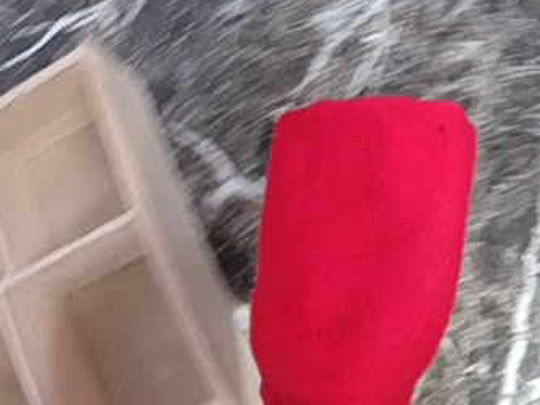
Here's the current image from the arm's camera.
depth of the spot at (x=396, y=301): 83 millimeters
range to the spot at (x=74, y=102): 243 millimeters
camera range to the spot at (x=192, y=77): 265 millimeters
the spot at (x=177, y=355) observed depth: 240 millimeters
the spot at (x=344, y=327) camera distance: 83 millimeters
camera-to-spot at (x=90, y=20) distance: 286 millimeters
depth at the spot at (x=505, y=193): 224 millimeters
